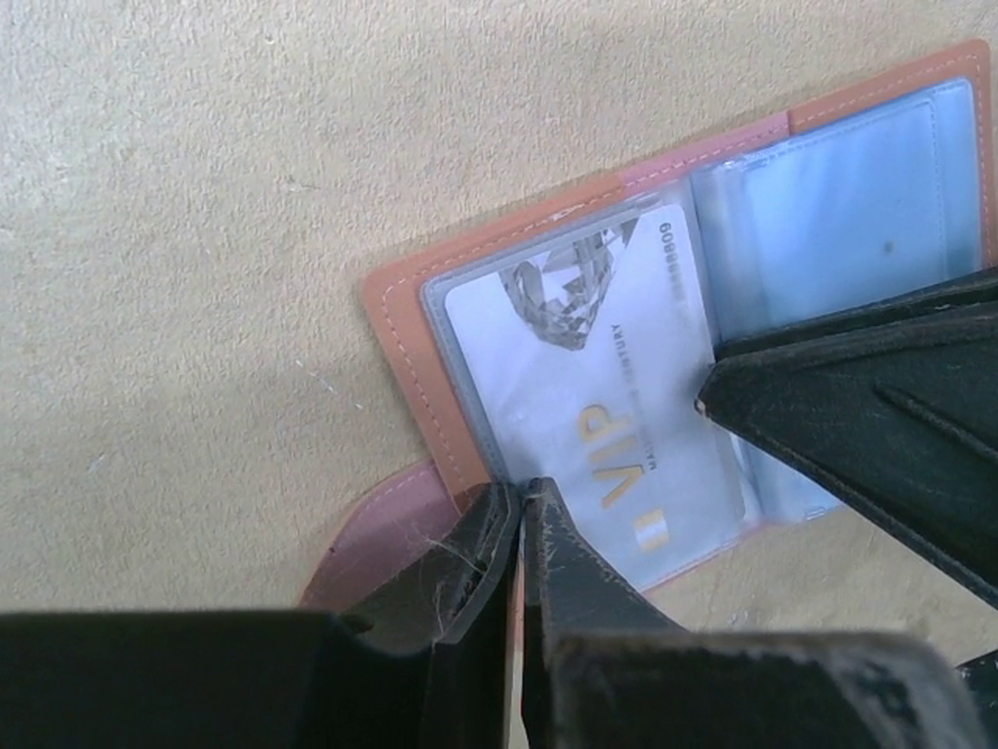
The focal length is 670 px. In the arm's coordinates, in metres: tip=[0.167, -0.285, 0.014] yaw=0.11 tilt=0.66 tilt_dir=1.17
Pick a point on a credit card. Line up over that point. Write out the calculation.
Credit card: pixel (590, 390)
Going straight down, the gripper lands at: (512, 479)
Gap right in the image ~ 0.016 m
Gap up in the image ~ 0.022 m
Image right, in the arm's axes = (cos(yaw), sin(yaw)) = (cos(0.11), sin(0.11)) = (0.994, 0.110)
Image up, in the arm's axes = (-sin(yaw), cos(yaw)) = (-0.110, 0.994)
Move = gap right * image right + gap up * image up = 0.016 * (0.994, 0.110) + 0.022 * (-0.110, 0.994) = (0.013, 0.024) m
New position = tip + move = (0.167, -0.285) + (0.013, 0.024) = (0.180, -0.261) m
Length of the move = sqrt(0.013**2 + 0.024**2) = 0.027 m
Lined up to begin with (within 0.02 m)? 0.027 >= 0.02, so no
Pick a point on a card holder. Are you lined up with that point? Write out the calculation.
Card holder: pixel (824, 219)
Going straight down, the gripper lands at: (512, 479)
Gap right in the image ~ 0.072 m
Gap up in the image ~ 0.059 m
Image right, in the arm's axes = (cos(yaw), sin(yaw)) = (cos(0.11), sin(0.11)) = (0.994, 0.110)
Image up, in the arm's axes = (-sin(yaw), cos(yaw)) = (-0.110, 0.994)
Move = gap right * image right + gap up * image up = 0.072 * (0.994, 0.110) + 0.059 * (-0.110, 0.994) = (0.065, 0.067) m
New position = tip + move = (0.167, -0.285) + (0.065, 0.067) = (0.232, -0.218) m
Length of the move = sqrt(0.065**2 + 0.067**2) = 0.093 m
Lined up (within 0.02 m)? 0.093 >= 0.02, so no
